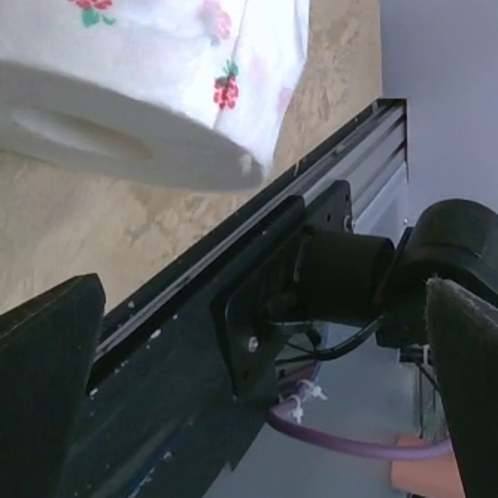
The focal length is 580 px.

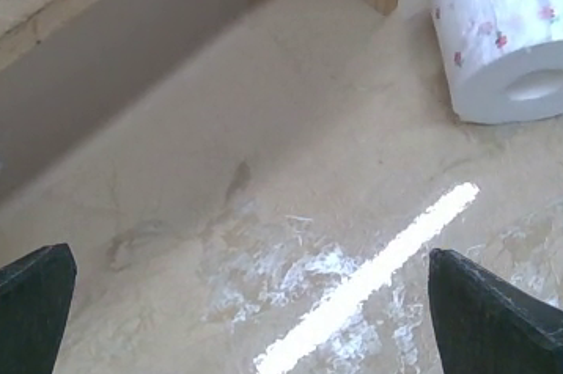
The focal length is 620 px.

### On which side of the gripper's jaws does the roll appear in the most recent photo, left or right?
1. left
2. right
2. right

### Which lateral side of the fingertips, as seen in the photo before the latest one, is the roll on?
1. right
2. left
2. left

